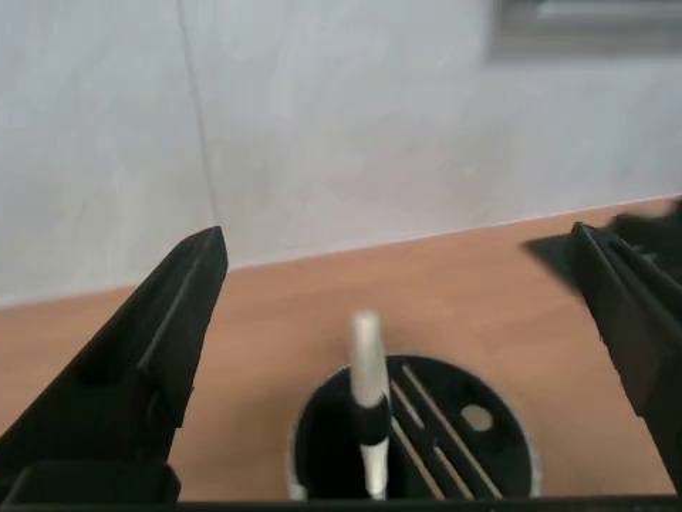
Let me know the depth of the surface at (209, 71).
63.6 cm

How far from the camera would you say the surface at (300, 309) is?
69.3 cm

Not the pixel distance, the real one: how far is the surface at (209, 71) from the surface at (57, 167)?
24.3 cm

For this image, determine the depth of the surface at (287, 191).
77.0 cm

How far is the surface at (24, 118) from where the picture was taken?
60.2 cm

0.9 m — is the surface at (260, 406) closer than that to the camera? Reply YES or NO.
YES

